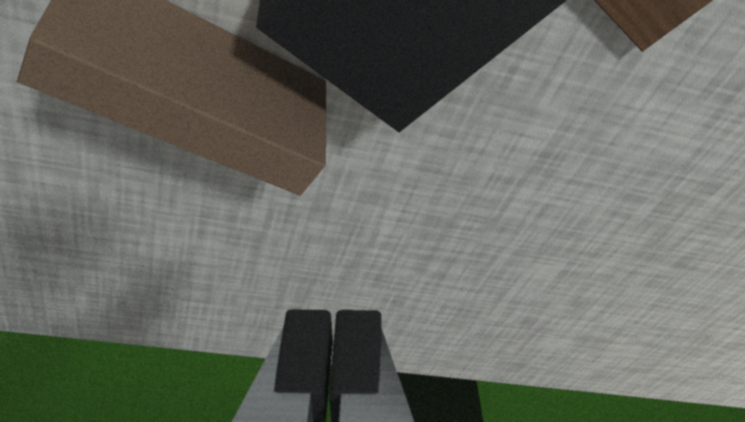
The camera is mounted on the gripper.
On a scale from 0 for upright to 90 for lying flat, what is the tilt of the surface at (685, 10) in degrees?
about 90 degrees
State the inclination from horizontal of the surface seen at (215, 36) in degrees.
about 90 degrees
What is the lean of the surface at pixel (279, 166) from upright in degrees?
about 90 degrees
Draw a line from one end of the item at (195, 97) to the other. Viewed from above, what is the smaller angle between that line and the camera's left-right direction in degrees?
about 34 degrees
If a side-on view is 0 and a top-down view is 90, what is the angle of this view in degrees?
about 42 degrees
